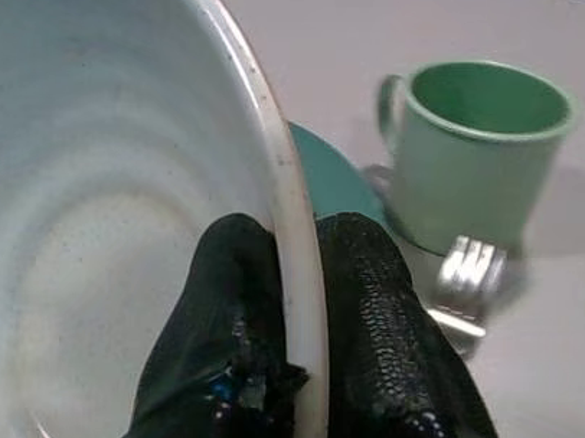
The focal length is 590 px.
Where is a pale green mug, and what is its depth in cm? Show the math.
Location: (466, 182)
Edge pixels: (472, 62), (486, 240)
Apparent span = sqrt((486 - 472)^2 + (240 - 62)^2) = 179 px
Actual span: about 9.6 cm
Depth = focal length * actual span / apparent span = 590 * 9.6 / 179 = 31.6 cm
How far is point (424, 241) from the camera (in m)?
0.320
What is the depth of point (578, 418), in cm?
24.5
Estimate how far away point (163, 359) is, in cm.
6.6
